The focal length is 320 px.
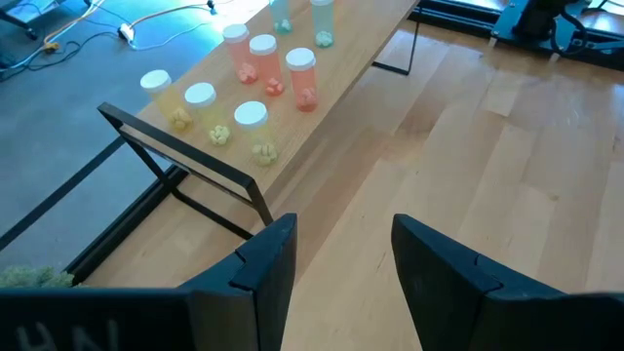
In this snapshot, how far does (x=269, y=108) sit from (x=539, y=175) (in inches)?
15.02

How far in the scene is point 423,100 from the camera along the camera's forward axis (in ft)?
1.79

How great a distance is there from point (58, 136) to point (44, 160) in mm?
137

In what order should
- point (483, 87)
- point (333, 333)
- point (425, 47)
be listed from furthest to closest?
point (425, 47) > point (483, 87) > point (333, 333)

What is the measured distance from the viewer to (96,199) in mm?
1345

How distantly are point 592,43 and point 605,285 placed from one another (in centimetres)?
44.9

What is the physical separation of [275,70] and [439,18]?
485mm

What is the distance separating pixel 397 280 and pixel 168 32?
2.08 meters

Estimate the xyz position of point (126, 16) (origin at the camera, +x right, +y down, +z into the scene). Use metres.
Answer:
(-1.238, -1.067, 2.052)

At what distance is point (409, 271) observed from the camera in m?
0.09

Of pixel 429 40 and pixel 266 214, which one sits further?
pixel 429 40

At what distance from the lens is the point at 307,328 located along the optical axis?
35.0 centimetres

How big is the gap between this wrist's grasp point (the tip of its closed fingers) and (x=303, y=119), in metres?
0.25

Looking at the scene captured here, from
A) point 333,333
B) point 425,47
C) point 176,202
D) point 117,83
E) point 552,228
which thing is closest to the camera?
point 333,333

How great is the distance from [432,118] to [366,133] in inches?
4.47

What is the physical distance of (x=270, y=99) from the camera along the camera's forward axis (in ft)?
1.19

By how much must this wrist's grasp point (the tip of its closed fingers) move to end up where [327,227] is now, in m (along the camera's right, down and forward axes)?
(0.006, 0.046, 0.312)

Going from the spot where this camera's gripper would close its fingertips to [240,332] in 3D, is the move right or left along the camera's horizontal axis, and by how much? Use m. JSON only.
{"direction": "left", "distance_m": 0.023}

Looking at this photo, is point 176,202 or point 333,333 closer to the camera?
point 333,333

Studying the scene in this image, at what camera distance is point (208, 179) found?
29.8 cm

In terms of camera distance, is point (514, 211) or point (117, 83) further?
point (117, 83)

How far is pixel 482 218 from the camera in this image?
0.41 m

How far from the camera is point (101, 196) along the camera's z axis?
1.35 m

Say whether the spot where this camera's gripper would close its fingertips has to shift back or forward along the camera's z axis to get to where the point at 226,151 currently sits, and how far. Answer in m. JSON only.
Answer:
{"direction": "forward", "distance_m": 0.209}

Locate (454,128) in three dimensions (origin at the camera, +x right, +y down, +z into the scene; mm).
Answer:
(223, -80, 502)

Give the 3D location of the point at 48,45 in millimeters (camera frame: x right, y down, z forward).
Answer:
(-1535, -767, 1800)

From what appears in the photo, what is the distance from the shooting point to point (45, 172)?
1381 mm
